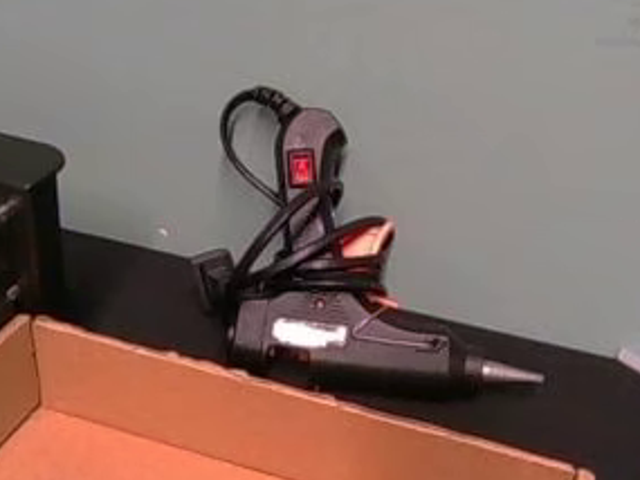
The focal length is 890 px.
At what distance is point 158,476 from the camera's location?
0.307 metres

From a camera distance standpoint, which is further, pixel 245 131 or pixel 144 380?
pixel 245 131

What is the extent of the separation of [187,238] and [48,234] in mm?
118

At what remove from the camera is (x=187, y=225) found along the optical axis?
1.397 feet

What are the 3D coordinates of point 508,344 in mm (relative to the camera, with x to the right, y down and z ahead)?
(85, 47, 391)

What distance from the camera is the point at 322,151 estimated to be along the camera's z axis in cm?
35.4

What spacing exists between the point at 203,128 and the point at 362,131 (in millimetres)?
74

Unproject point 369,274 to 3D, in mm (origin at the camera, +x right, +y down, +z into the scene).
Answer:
(20, 14, 353)

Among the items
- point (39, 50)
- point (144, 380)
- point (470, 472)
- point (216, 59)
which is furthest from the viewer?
point (39, 50)

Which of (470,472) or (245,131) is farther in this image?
(245,131)

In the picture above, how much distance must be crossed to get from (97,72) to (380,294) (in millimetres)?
160

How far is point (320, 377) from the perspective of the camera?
35.4cm

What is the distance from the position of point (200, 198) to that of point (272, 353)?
97 millimetres

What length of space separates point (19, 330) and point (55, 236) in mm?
35

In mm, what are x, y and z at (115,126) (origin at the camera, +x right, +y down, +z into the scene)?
(-92, -51, 412)

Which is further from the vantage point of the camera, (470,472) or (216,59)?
(216,59)

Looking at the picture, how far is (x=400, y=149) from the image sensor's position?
0.367m

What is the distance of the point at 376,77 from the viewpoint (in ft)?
1.169

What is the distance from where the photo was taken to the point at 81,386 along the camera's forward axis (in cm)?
32.2

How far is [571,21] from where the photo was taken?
0.320m

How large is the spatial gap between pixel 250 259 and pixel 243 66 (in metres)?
0.084

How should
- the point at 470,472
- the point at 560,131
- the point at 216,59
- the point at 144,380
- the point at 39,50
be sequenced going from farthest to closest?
the point at 39,50
the point at 216,59
the point at 560,131
the point at 144,380
the point at 470,472

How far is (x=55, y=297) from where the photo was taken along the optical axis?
1.079 feet
